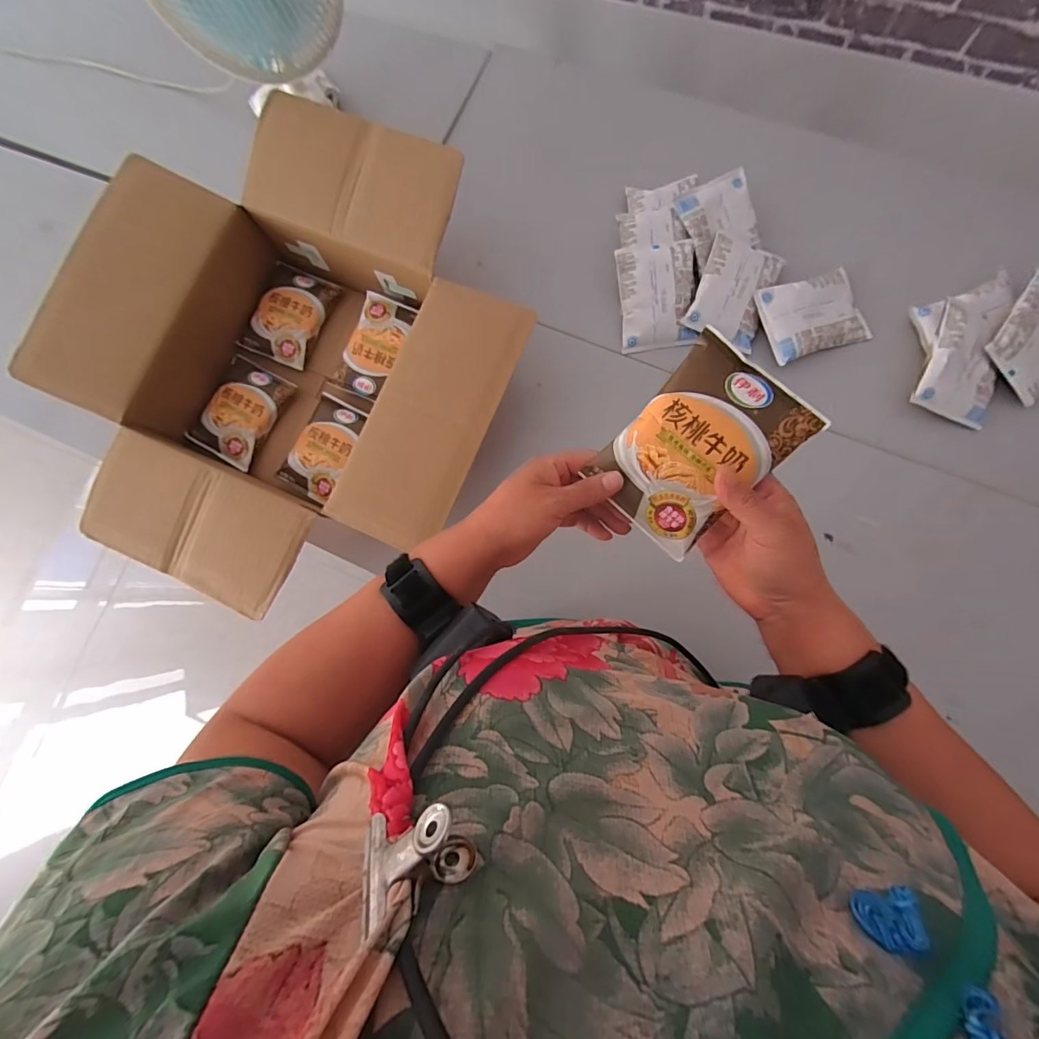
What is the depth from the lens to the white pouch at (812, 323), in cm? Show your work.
Edge pixels: (763, 330), (854, 302)
Actual size across the view ≈ 11.9 cm
Size in pixels = sqrt((854 - 763)^2 + (330 - 302)^2) = 95 px
Focal length ≈ 470 px
Distance = focal length * actual size / size in pixels = 470 * 11.9 / 95 = 58.9 cm
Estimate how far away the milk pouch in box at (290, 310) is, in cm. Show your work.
Edge pixels: (311, 274), (269, 358)
Actual size across the view ≈ 12.9 cm
Size in pixels = sqrt((311 - 269)^2 + (358 - 274)^2) = 94 px
Distance = focal length * actual size / size in pixels = 470 * 12.9 / 94 = 64.5 cm
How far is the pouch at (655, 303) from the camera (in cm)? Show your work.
Edge pixels: (655, 245), (655, 350)
Actual size across the view ≈ 13.6 cm
Size in pixels = 350 - 245 = 105 px
Distance = focal length * actual size / size in pixels = 470 * 13.6 / 105 = 60.9 cm
